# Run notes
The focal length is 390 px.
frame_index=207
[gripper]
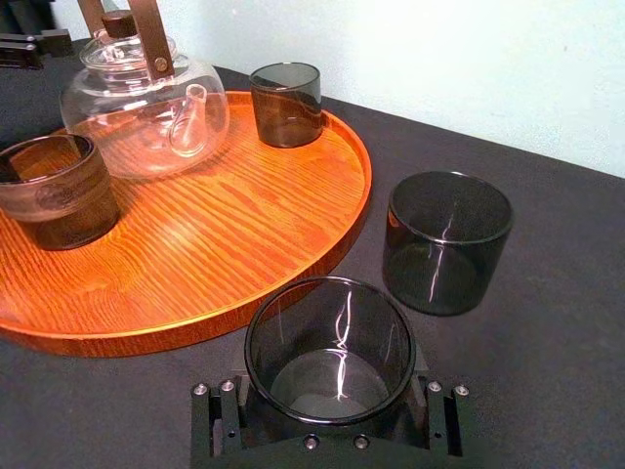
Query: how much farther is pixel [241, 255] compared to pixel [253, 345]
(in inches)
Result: 3.7 inches
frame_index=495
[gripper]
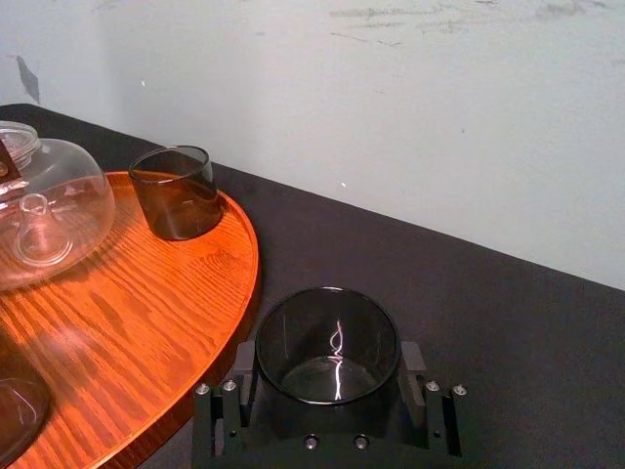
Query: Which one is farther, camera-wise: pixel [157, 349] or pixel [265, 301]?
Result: pixel [265, 301]
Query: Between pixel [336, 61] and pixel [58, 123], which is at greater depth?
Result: pixel [58, 123]
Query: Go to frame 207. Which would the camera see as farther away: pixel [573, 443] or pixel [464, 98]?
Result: pixel [464, 98]
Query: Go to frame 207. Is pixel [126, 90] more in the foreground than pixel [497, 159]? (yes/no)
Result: yes
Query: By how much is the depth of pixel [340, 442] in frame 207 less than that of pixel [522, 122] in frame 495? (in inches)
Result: 5.8 inches
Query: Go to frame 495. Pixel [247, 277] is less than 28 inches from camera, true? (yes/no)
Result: yes
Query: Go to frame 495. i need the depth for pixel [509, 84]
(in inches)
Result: 10.3 inches
